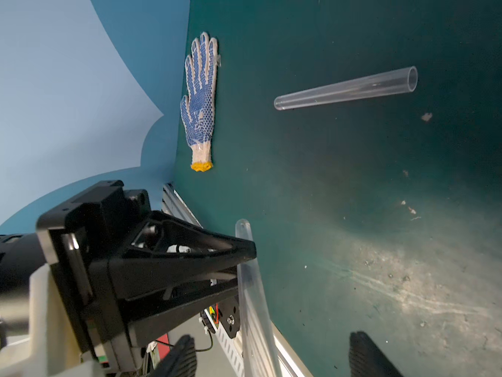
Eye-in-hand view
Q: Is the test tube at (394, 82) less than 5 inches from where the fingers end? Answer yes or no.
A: no
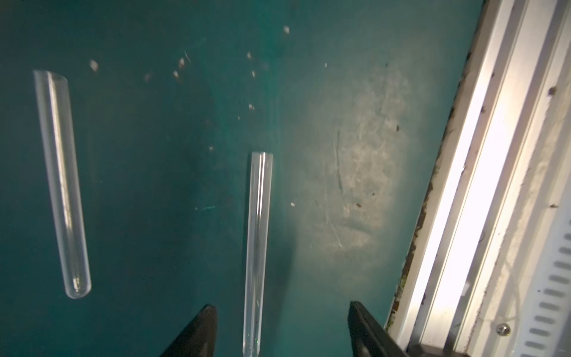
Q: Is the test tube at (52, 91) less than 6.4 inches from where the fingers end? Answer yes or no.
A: no
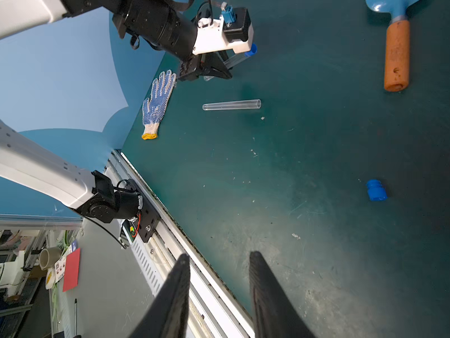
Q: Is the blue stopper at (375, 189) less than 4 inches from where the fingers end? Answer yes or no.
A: no
